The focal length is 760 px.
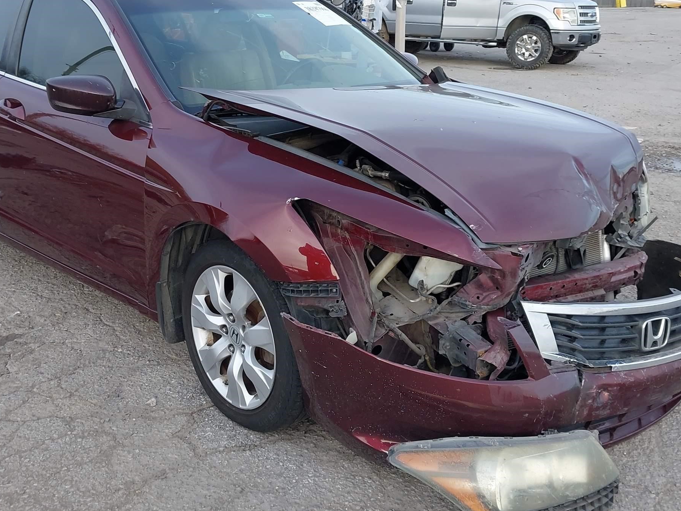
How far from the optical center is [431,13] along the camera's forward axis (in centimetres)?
1527

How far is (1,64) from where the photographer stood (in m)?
3.94

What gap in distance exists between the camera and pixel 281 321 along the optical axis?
8.83ft

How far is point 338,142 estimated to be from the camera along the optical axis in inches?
116

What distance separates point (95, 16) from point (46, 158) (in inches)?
28.0

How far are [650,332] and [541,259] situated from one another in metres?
0.43

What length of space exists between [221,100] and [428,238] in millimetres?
1054

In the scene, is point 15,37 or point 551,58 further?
point 551,58

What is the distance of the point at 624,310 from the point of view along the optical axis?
2.61m

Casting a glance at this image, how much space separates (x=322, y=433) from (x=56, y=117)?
1911 mm

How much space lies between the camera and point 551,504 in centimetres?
238

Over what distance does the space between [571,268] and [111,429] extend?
1.92 metres

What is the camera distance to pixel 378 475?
9.31 ft

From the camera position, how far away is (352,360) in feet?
8.23

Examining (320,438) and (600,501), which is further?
(320,438)

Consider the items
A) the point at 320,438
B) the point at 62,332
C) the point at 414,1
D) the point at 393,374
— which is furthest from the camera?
the point at 414,1

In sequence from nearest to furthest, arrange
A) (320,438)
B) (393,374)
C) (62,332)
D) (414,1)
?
(393,374), (320,438), (62,332), (414,1)

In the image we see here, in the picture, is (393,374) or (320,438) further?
(320,438)

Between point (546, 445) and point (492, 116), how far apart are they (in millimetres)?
1424

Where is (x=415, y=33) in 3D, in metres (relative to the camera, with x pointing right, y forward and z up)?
(1.57, 15.62, 4.62)

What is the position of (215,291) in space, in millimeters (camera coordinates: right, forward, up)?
(-489, 2962, -141)

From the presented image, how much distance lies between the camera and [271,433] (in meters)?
3.01

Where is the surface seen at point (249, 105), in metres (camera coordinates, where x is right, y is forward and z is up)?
(-0.34, 2.82, 0.56)
